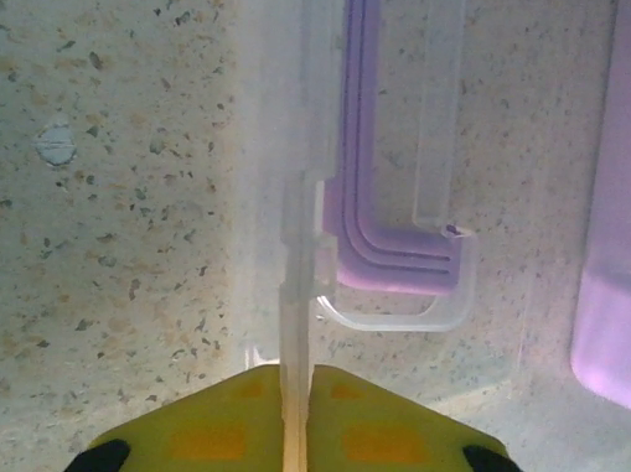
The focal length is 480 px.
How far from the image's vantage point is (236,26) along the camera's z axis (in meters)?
0.113

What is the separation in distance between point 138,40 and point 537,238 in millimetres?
163

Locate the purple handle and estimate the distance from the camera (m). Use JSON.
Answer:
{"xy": [393, 254], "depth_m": 0.147}

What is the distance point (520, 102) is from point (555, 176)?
38 millimetres

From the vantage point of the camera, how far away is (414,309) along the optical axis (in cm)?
16.4

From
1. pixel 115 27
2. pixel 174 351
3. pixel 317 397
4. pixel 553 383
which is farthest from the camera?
pixel 553 383

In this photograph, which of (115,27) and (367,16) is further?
(367,16)

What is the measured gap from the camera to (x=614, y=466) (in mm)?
273

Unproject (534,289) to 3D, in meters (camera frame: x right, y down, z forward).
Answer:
(0.089, 0.021, 0.201)

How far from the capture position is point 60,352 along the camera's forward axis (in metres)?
0.105

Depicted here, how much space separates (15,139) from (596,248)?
222mm

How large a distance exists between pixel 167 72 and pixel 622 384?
225mm

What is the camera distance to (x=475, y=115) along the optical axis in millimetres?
163

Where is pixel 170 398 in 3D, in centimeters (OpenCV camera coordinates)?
(-3.7, 4.1, 12.2)

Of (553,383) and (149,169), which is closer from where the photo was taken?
(149,169)

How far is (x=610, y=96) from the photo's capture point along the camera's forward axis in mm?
204

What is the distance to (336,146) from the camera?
0.133 meters

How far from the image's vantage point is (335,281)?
139 millimetres
